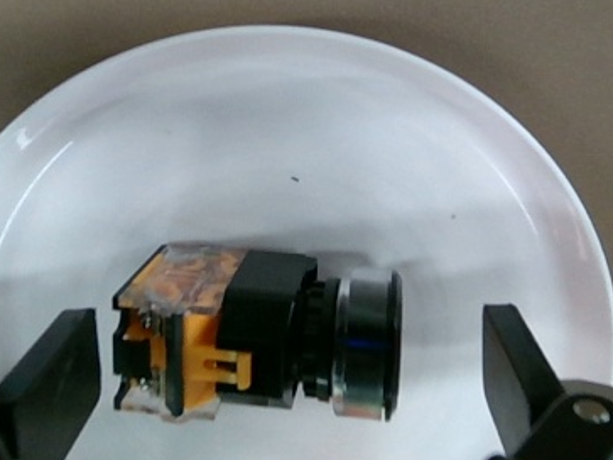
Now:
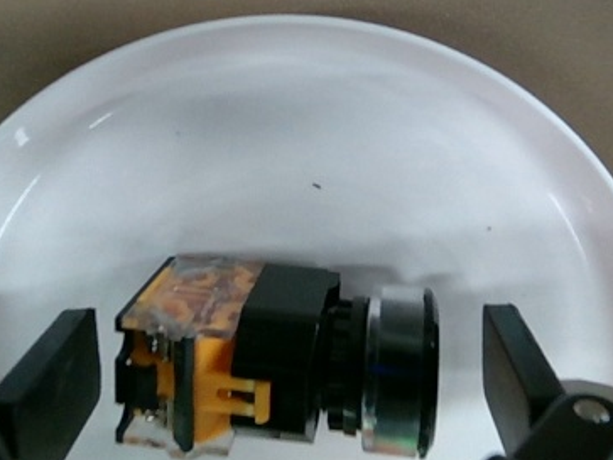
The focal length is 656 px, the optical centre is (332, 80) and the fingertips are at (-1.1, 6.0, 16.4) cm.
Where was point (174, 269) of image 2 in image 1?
[166, 256]
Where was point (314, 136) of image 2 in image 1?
[293, 133]
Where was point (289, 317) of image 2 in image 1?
[268, 297]
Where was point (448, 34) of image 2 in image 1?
[413, 40]
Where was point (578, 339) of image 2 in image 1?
[537, 316]
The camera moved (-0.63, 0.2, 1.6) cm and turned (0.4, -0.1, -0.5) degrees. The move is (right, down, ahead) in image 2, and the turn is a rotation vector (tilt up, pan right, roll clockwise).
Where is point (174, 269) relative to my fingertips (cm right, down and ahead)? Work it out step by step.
In image 1: (166, 256)
Lens distortion: small
Without the rotation = (166, 256) rotated by (-0.4, 0.1, 0.5) degrees = (165, 259)
Shift in y = 259 - 269 = -10 px
Pixels from centre = 259 - 80 = 179 px
Depth = (focal length · move down - pixels from centre · move ahead) / shift = (656 · 0.2 - 179 · 1.6) / (-10) = (131.2 - 286.4) / (-10) = -155.2 / (-10) = 15.5 cm
Right of the camera = (x - centre x) · depth / focal length = (174 - 332) · 15.5 / 656 = -3.7 cm
Down from the camera = (y - centre y) · depth / focal length = (269 - 80) · 15.5 / 656 = 4.5 cm
Offset = (right, down, depth) - fingertips = (-3.7, 4.5, 15.5) - (-1.1, 6.0, 16.4) = (-2.6, -1.5, -0.9) cm
Between the fingers? maybe
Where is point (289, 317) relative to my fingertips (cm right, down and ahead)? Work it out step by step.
In image 1: (268, 297)
Lens distortion: small
Without the rotation = (268, 297) rotated by (-0.4, 0.1, 0.5) degrees = (267, 301)
Shift in x = 267 - 289 = -22 px
Pixels from centre = 267 - 332 = -65 px
Depth = (focal length · move right - pixels from centre · move ahead) / shift = (656 · (-0.63) - (-65) · 1.6) / (-22) = (-413.28 - (-104)) / (-22) = -309.28 / (-22) = 14.1 cm
Right of the camera = (x - centre x) · depth / focal length = (289 - 332) · 14.1 / 656 = -0.9 cm
Down from the camera = (y - centre y) · depth / focal length = (317 - 80) · 14.1 / 656 = 5.1 cm
Offset = (right, down, depth) - fingertips = (-0.9, 5.1, 14.1) - (-1.1, 6.0, 16.4) = (0.2, -0.9, -2.3) cm
Between the fingers? maybe
